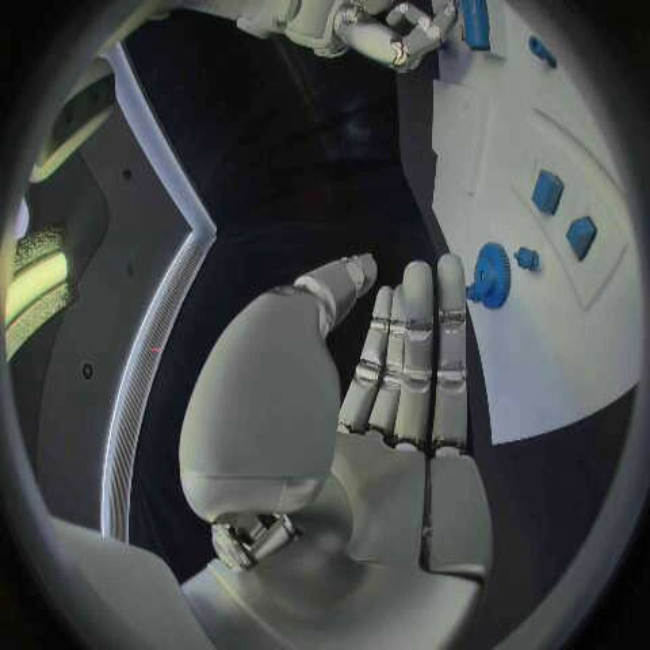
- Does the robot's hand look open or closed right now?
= Open
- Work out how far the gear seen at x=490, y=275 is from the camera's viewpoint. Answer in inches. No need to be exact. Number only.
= 6
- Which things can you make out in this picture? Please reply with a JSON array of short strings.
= ["robot hand with jointed fingers", "part of a second robot hand", "large toothed blue gear", "small blue gear", "blue blocks", "pale work surface", "ribbed light-coloured strip"]
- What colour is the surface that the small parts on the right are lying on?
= White or light grey
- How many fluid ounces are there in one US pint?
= There are 16 US fluid ounces in one US pint.
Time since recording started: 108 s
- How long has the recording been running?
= 108 seconds
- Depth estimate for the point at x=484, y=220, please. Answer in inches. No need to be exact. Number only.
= 6
